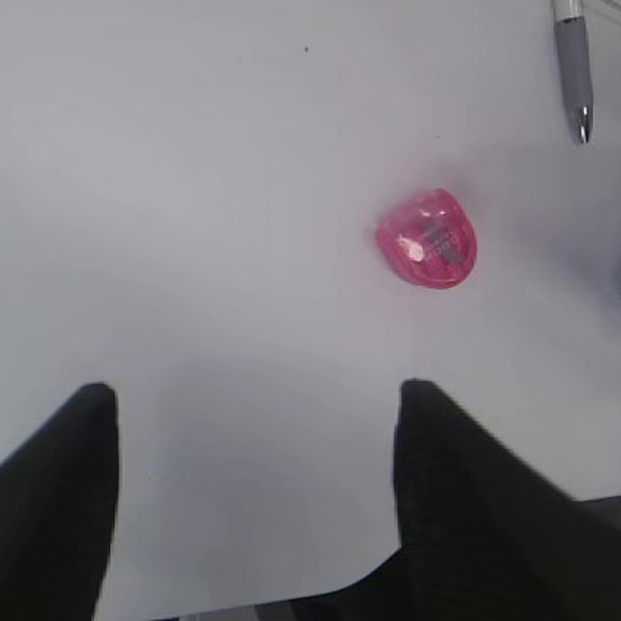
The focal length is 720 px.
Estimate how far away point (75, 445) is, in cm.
9.5
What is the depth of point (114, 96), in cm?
30.2
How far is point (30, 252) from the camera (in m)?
0.299
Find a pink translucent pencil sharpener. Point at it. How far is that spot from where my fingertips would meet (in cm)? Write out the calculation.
Where the fingertips would meet: at (258, 434), depth ≈ 12.0 cm
Pink translucent pencil sharpener: at (427, 245), depth ≈ 31.2 cm
Forward = object depth - fingertip depth = 31.2 - 12.0 = 19.2 cm
Right of the fingertips ≈ 7.6 cm
Down from the fingertips ≈ -3.1 cm
Straight-line distance = √(forward² + right² + down²) = √(19.2² + 7.6² + (-3.1)²) = 20.9 cm
